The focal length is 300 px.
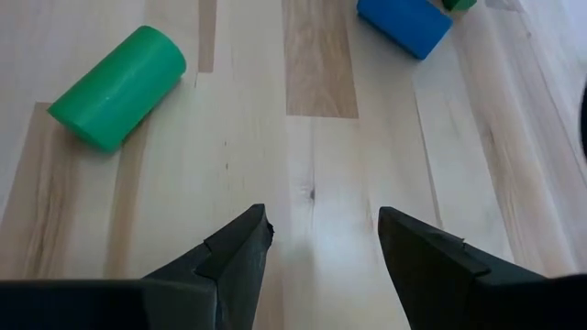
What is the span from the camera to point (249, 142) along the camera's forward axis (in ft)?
0.550

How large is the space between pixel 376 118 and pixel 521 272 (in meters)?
0.140

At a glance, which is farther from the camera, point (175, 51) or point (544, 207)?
point (544, 207)

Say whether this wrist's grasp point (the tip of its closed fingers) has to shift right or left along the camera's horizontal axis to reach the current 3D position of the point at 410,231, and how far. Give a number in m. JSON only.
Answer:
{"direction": "right", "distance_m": 0.021}

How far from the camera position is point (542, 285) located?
45mm

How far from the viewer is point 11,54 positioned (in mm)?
157

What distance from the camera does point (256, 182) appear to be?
0.526 ft

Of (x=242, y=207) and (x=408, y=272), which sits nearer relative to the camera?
(x=408, y=272)

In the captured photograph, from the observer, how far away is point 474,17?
245 mm

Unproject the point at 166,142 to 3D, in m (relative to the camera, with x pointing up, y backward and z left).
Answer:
(0.013, -0.158, 0.069)

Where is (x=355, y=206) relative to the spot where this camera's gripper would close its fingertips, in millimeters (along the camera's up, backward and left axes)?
(-4, -58, -22)

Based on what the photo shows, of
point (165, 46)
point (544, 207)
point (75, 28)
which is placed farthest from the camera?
point (544, 207)

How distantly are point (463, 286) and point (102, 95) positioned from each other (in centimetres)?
15.3

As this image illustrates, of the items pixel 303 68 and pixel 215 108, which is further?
pixel 303 68

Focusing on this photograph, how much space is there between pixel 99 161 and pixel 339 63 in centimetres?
15.2

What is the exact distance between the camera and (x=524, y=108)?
220 millimetres

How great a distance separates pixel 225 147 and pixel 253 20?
93 mm

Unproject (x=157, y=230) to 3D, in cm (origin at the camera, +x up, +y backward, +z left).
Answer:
(-3.0, -14.3, 6.7)

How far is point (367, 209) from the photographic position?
0.551 feet

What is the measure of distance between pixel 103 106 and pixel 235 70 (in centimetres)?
7.6

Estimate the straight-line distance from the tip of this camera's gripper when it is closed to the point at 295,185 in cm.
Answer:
5.7

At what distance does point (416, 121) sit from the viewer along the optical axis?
196mm

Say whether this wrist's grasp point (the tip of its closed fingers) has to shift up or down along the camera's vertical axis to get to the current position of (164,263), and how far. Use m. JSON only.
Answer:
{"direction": "down", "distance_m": 0.026}

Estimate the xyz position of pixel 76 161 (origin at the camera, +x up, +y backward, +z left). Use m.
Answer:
(0.003, -0.146, 0.108)

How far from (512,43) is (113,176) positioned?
0.303 metres

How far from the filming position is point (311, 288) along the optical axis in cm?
14.8

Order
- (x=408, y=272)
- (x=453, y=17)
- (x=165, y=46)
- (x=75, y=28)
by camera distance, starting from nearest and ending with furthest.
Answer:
(x=408, y=272) → (x=165, y=46) → (x=75, y=28) → (x=453, y=17)
